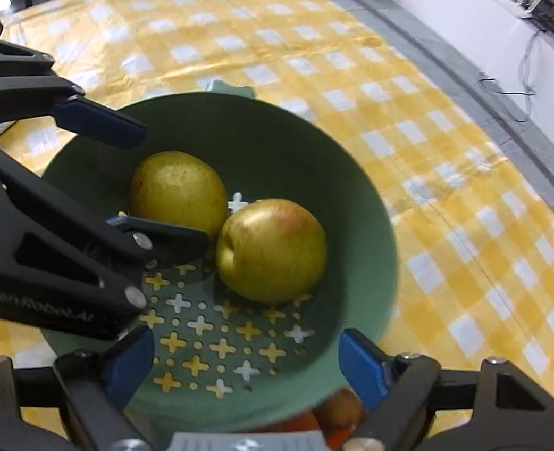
Depth reading at the spot at pixel 370,69?
456 mm

Which is the more faraway one, the spot at pixel 117,174 or the spot at pixel 167,17?
The spot at pixel 167,17

Depth estimate for the spot at pixel 65,92, please.
160 mm

Guess how far the spot at pixel 31,30 is from the lens.
388 mm

Estimate the distance from the camera to the spot at pixel 211,265.
272 mm

Estimate how far from the lens the spot at pixel 223,328 is.
252 mm

I need the actual distance from the spot at pixel 211,265 to the spot at pixel 223,328, not the on-screen one.
45 mm

Distance from the spot at pixel 370,69 to the spot at pixel 65,92?
387 mm

